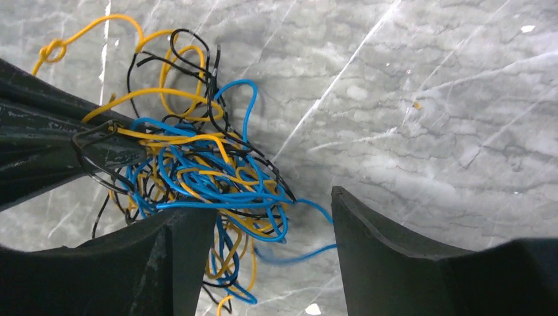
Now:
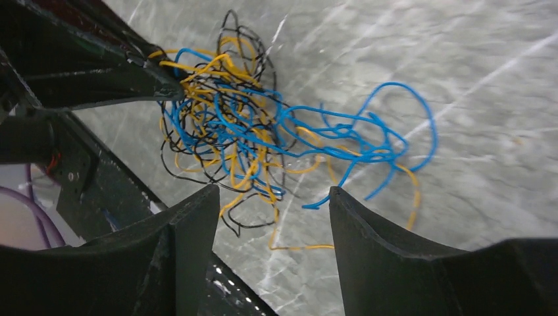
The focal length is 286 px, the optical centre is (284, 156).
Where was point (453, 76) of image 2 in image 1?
[330, 39]
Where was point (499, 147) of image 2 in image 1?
[400, 116]
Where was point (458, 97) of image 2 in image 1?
[344, 65]
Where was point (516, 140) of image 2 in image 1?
[416, 104]
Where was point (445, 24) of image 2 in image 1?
out of view
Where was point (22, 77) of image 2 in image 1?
out of view
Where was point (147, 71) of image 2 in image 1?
moved
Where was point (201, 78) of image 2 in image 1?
moved
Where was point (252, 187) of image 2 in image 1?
hidden
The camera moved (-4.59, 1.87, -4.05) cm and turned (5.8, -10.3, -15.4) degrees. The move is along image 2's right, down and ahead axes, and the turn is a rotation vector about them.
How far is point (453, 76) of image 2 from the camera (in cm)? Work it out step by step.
In image 1: (330, 39)
Lens distortion: small
Corrected for the turn = (330, 39) rotated by (-5.8, 10.3, 15.4) degrees = (409, 89)
Disparity in x = 409 − 453 = -44 px
Pixels from centre = 409 − 284 = 125 px
Depth = (focal length × move right − pixels from centre × move ahead) / disparity = (286 × (-4.59) − 125 × (-4.05)) / (-44) = (-1312.74 − (-506.25)) / (-44) = -806.49 / (-44) = 18.3 cm
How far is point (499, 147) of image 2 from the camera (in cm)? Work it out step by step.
In image 1: (400, 116)
Lens distortion: small
Corrected for the turn = (400, 116) rotated by (-5.8, 10.3, 15.4) degrees = (468, 185)
Disparity in y = 185 − 147 = 38 px
Pixels from centre = 185 − 156 = 29 px
Depth = (focal length × move down − pixels from centre × move ahead) / disparity = (286 × 1.87 − 29 × (-4.05)) / 38 = (534.82 − (-117.45)) / 38 = 652.27 / 38 = 17.2 cm
